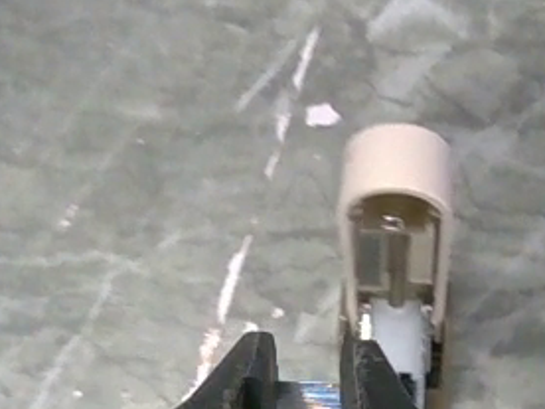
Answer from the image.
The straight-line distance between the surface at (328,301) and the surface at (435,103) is 59 millimetres.
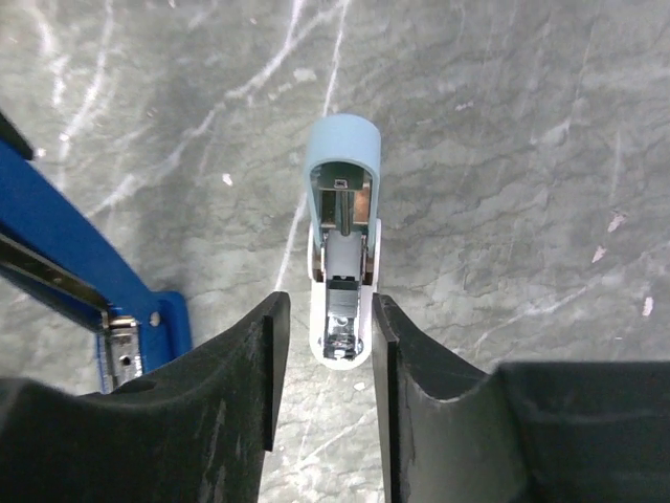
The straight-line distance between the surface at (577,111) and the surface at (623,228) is 53 millimetres.
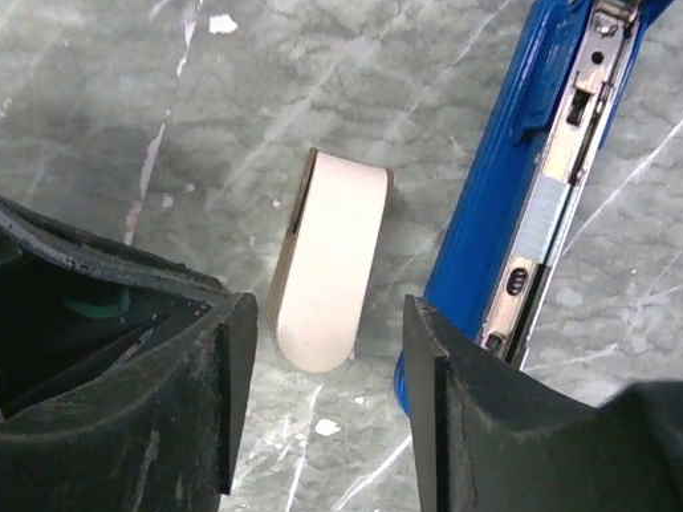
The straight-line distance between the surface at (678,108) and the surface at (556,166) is 65 millimetres.
